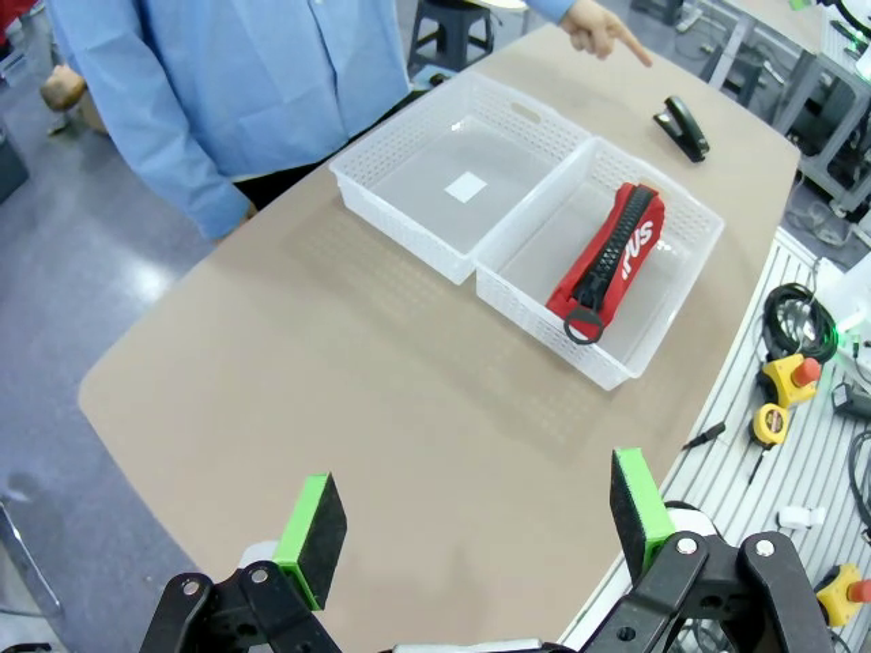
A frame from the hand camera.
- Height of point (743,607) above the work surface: 15.9 inches
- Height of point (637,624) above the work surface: 16.3 inches
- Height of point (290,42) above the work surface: 6.9 inches
